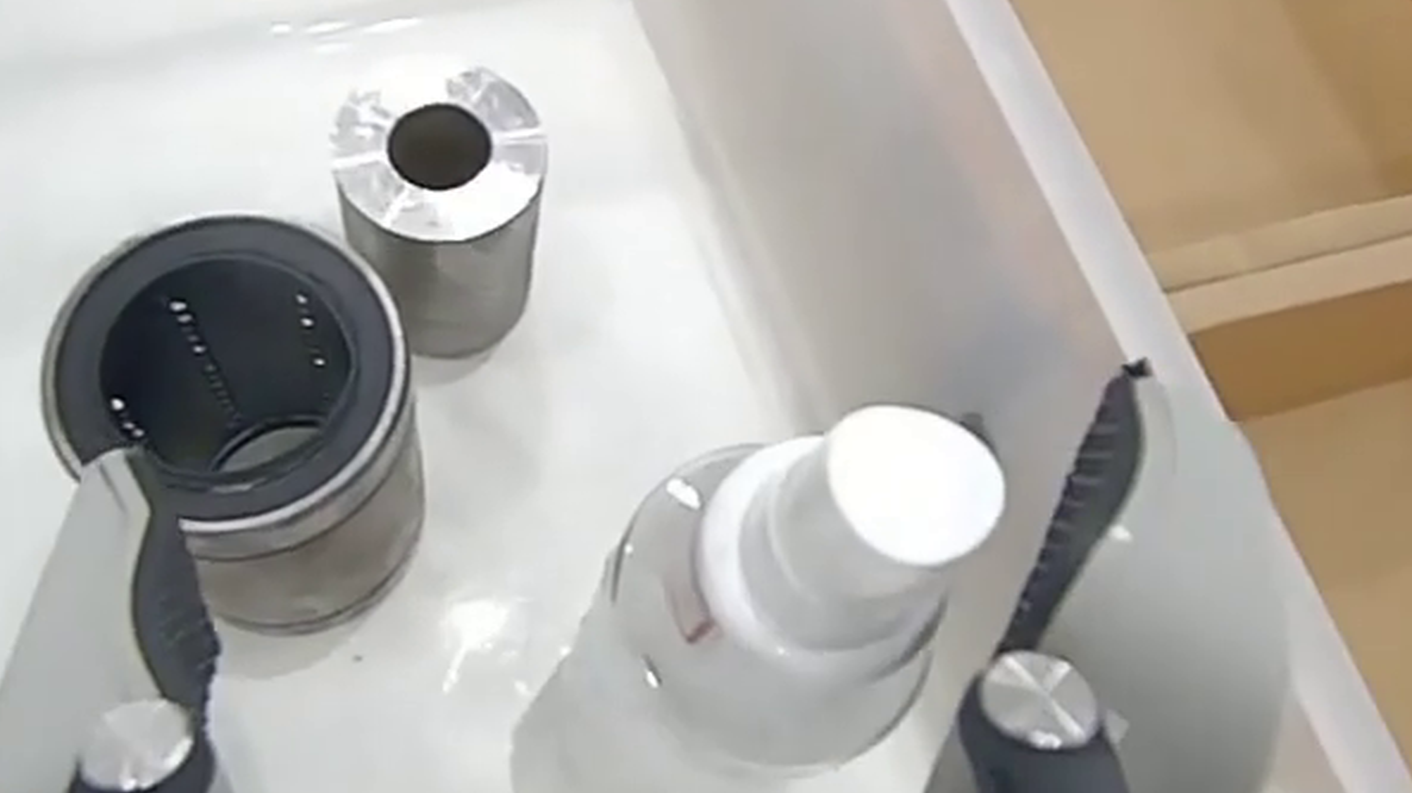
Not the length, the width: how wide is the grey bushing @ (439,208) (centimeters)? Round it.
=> Roughly 3 cm
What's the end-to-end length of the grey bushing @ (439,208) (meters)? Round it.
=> Roughly 0.06 m
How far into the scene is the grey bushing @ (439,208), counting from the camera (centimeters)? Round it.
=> Roughly 20 cm
